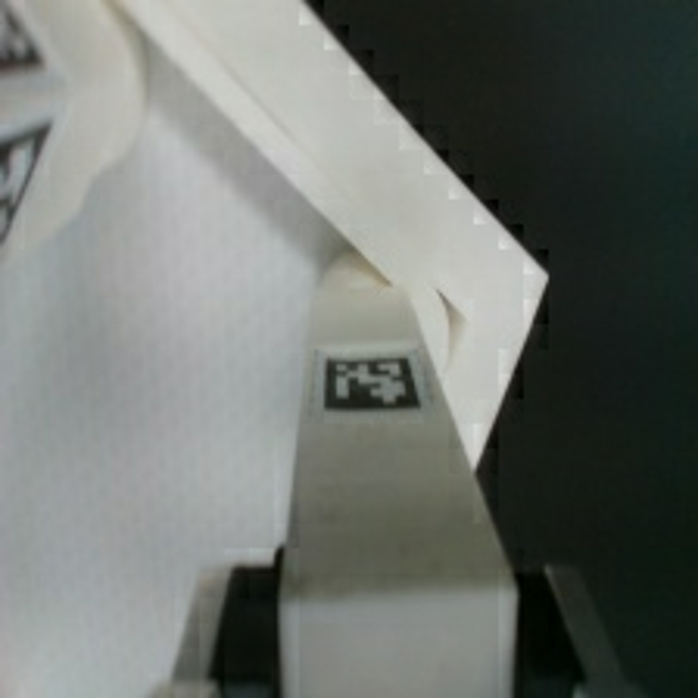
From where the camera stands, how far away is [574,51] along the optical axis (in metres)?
0.178

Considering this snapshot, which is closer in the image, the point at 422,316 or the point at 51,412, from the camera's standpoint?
the point at 422,316

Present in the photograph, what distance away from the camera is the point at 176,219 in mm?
179

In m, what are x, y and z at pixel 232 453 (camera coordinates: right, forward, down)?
(-0.049, 0.196, 0.025)

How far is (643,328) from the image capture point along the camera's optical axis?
0.650 ft

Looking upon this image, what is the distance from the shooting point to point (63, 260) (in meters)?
0.179

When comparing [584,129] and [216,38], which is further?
[584,129]

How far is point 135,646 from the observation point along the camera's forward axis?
0.208 m

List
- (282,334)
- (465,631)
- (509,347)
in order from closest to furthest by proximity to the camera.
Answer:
(465,631), (509,347), (282,334)

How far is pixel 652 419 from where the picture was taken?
0.205 meters

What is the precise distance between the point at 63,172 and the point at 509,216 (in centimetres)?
14.6

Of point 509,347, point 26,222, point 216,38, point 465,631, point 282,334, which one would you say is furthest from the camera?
point 282,334

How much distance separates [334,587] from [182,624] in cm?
16.7

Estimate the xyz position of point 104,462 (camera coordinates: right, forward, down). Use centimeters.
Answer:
(-9.8, 19.4, 2.6)

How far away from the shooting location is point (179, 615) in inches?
8.14

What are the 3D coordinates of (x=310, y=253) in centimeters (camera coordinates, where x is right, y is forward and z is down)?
(-1.6, 18.3, -1.9)

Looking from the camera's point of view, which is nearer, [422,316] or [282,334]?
[422,316]

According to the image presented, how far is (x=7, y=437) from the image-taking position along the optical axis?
0.190 metres

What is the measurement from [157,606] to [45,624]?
1.83 inches

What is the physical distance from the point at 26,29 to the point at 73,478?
11.9cm

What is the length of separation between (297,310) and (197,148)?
0.048 m

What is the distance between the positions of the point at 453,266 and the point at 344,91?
0.154 ft

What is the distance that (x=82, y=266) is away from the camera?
7.07 inches
